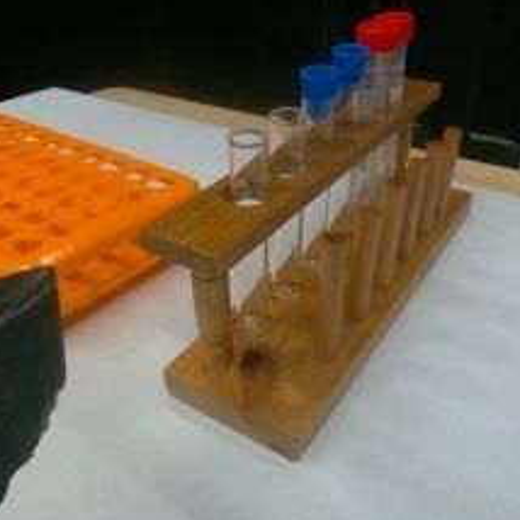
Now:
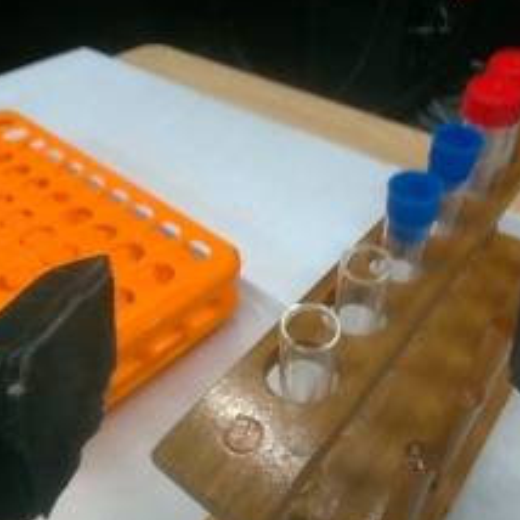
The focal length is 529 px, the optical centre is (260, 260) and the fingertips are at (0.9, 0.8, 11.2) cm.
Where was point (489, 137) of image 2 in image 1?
[373, 55]
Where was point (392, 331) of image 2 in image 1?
[312, 173]
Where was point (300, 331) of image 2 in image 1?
[247, 178]
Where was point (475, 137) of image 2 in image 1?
[361, 49]
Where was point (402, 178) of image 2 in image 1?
[310, 68]
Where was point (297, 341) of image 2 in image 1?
[245, 183]
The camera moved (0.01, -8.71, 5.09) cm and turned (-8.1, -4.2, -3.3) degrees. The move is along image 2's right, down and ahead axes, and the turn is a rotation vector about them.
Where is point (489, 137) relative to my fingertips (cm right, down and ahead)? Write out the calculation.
In image 1: (373, 55)
Lens distortion: small
Corrected for the turn = (373, 55) rotated by (8.1, 4.2, 3.3) degrees = (439, -33)
Disparity in y = -33 - 137 = -170 px
Pixels from centre = -33 - 260 = -293 px
Depth = (focal length * move down - pixels from centre * move ahead) / disparity = (529 * (-8.71) - (-293) * 5.09) / (-170) = (-4607.59 - (-1491.37)) / (-170) = -3116.22 / (-170) = 18.3 cm
Right of the camera = (x - centre x) * depth / focal length = (489 - 260) * 18.3 / 529 = 7.9 cm
Down from the camera = (y - centre y) * depth / focal length = (137 - 260) * 18.3 / 529 = -4.3 cm
From the fingertips = (right, down, depth) - fingertips = (7.9, -4.3, 18.3) - (0.9, 0.8, 11.2) = (7.0, -5.1, 7.1) cm
Would closing now pinch that exact spot? no
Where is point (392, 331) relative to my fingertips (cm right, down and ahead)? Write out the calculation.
In image 1: (312, 173)
Lens distortion: small
Corrected for the turn = (312, 173) rotated by (8.1, 4.2, 3.3) degrees = (361, 97)
Disparity in y = 97 - 331 = -234 px
Pixels from centre = 97 - 260 = -163 px
Depth = (focal length * move down - pixels from centre * move ahead) / disparity = (529 * (-8.71) - (-163) * 5.09) / (-234) = (-4607.59 - (-829.67)) / (-234) = -3777.92 / (-234) = 16.1 cm
Right of the camera = (x - centre x) * depth / focal length = (392 - 260) * 16.1 / 529 = 4.0 cm
Down from the camera = (y - centre y) * depth / focal length = (331 - 260) * 16.1 / 529 = 2.2 cm
From the fingertips = (right, down, depth) - fingertips = (4.0, 2.2, 16.1) - (0.9, 0.8, 11.2) = (3.1, 1.4, 4.9) cm
Would closing now pinch that exact spot? no
